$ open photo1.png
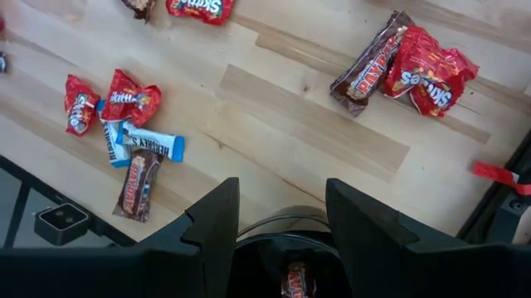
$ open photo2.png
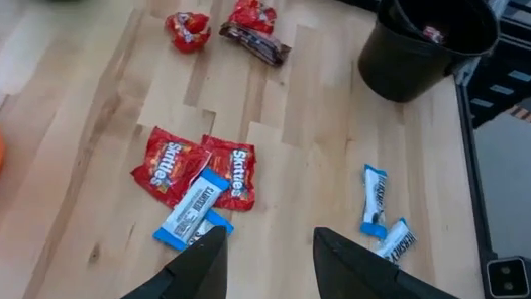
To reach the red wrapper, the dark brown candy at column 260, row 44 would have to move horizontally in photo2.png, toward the left.
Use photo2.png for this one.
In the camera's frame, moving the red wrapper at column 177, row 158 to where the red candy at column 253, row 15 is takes 8.7 centimeters to the right, 20.8 centimeters up and 9.7 centimeters forward.
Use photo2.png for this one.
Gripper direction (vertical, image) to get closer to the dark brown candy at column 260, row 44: up.
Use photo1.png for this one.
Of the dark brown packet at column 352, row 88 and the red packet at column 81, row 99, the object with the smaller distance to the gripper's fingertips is the dark brown packet.
